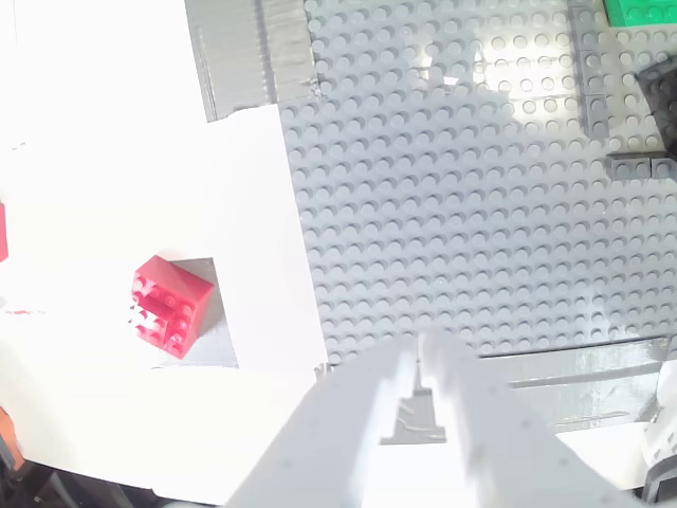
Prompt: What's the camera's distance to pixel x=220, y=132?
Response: 22.1 centimetres.

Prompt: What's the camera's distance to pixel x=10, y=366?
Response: 29.1 centimetres.

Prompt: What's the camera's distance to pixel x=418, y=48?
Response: 19.7 centimetres.

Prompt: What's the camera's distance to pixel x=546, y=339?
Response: 22.8 centimetres.

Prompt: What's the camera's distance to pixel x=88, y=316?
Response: 26.3 centimetres.

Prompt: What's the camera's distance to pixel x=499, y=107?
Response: 20.1 centimetres.

